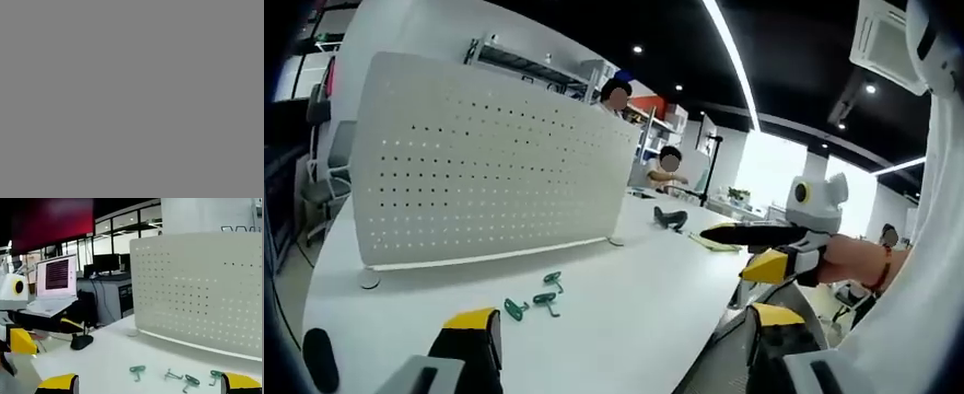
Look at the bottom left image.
Could you estimate how far point (118,224) is from the camera (feet)? Reply in plain English.
Answer:
It's roughly 14.6 feet from the lens.
Looking at this photo, is the green hooks at (178,377) farther from the camera than point (200,207)?
Answer:
nope
What distance separates point (237,212) from the camera (feet)? Reply in plain English.
Answer:
About 6.6 feet from the camera.
